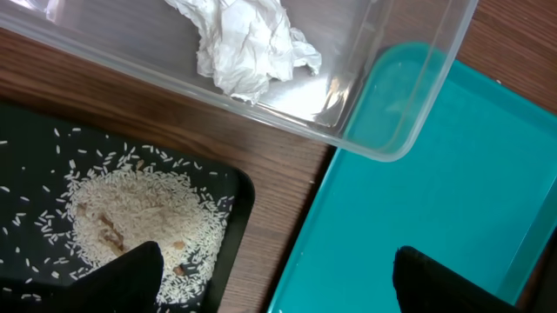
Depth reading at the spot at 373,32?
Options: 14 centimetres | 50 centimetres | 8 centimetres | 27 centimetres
27 centimetres
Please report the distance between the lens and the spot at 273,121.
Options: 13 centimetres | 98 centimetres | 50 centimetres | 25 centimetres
25 centimetres
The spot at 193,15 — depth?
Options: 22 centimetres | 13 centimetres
22 centimetres
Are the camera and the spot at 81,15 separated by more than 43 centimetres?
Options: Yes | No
No
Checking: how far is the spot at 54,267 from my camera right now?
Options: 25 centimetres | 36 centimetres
25 centimetres
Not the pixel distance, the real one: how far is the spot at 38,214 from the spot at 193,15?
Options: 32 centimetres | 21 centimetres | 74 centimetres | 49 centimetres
21 centimetres
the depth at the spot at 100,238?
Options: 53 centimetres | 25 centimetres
25 centimetres
